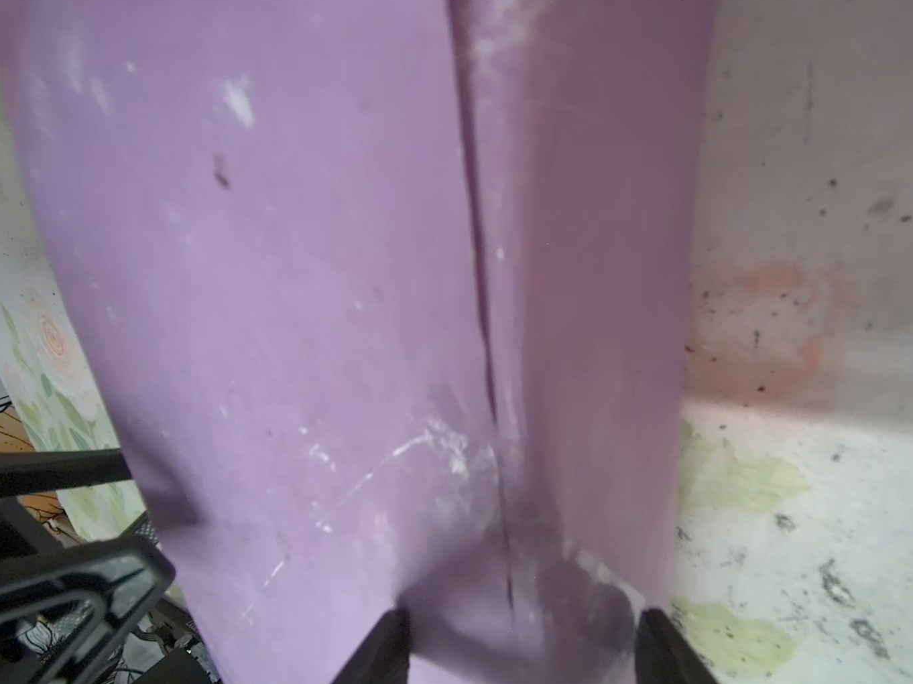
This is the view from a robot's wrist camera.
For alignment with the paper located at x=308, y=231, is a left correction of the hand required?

Yes.

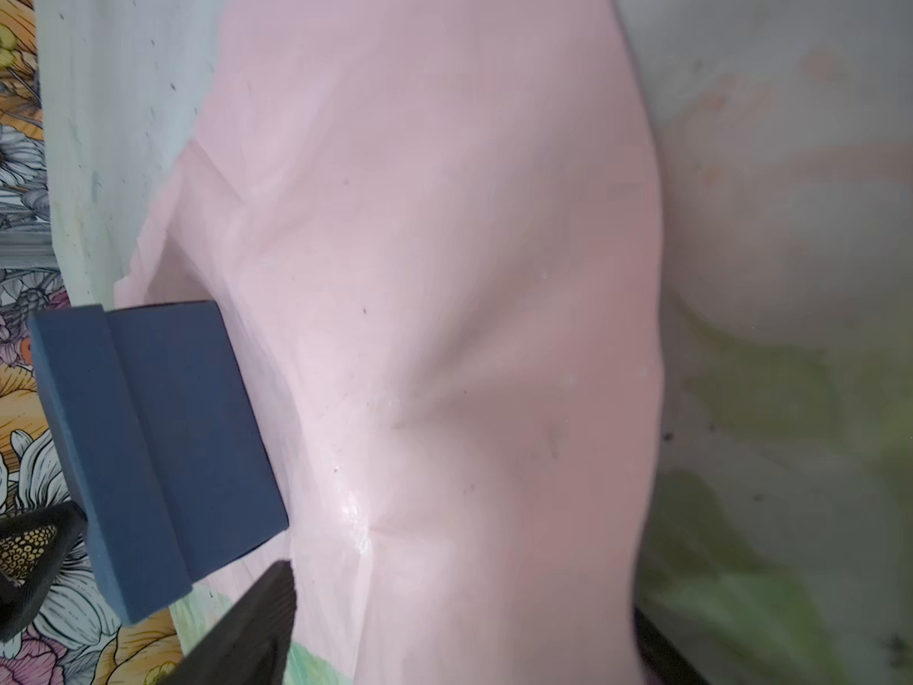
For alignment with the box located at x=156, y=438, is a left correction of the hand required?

Yes.

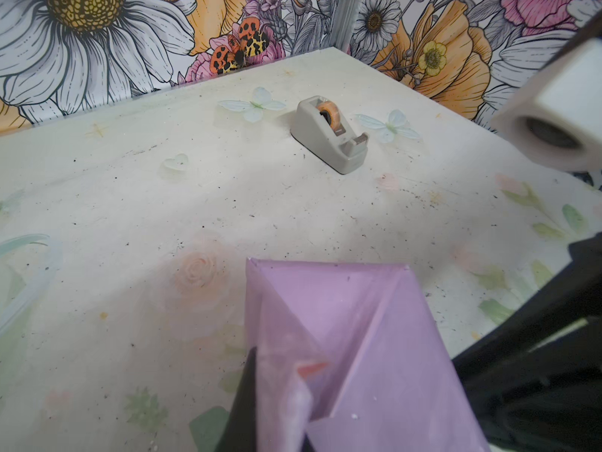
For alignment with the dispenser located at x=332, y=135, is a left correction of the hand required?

No.

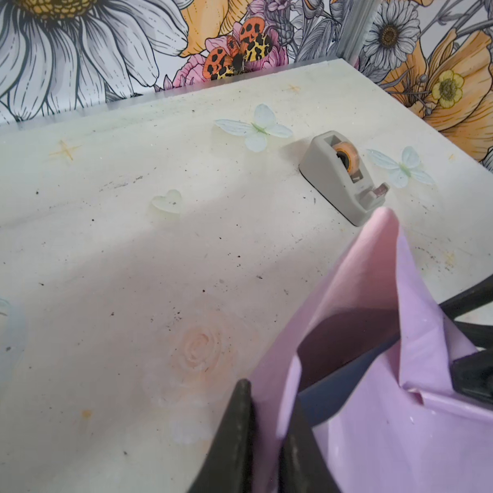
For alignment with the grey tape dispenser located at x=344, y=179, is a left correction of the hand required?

No.

